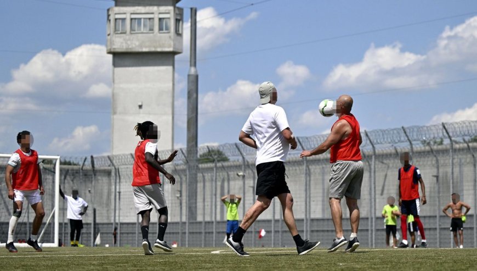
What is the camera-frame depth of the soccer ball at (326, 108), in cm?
1026.6
